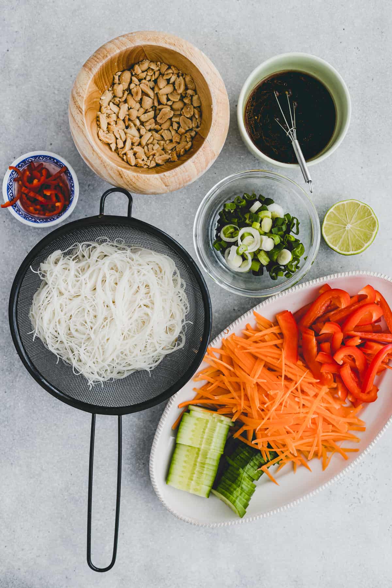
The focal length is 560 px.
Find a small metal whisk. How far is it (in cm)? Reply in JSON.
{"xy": [292, 137], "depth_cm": 50.6}
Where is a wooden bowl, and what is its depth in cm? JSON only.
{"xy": [103, 81], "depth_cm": 47.1}
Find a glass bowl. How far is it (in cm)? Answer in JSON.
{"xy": [281, 197], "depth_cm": 54.3}
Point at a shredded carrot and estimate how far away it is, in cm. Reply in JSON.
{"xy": [275, 400], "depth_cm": 50.7}
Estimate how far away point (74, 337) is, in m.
0.500
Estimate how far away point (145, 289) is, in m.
0.502
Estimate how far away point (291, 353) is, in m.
0.524
